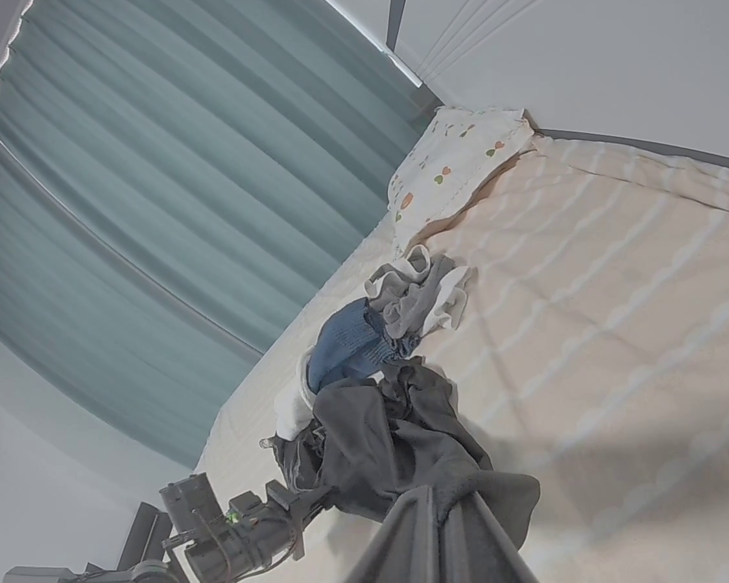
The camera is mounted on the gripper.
Prompt: Based on this photo, what's the distance between the spot at pixel <257, 331> and the spot at pixel <436, 174>, in centimetres? Use a full sentence.
Response: distance from the spot at pixel <257, 331> to the spot at pixel <436, 174> is roughly 162.0 cm

Prompt: Based on this photo, what's the distance between the spot at pixel <447, 262> and the spot at pixel <450, 30>, in centimetres? Use a full sentence.
Response: distance from the spot at pixel <447, 262> to the spot at pixel <450, 30> is roughly 45.7 cm

Prompt: Based on this photo, what's the distance between the spot at pixel <146, 155> and the spot at pixel <650, 254>, in centimetres? Use a full sentence.
Response: distance from the spot at pixel <146, 155> to the spot at pixel <650, 254> is roughly 204.0 cm

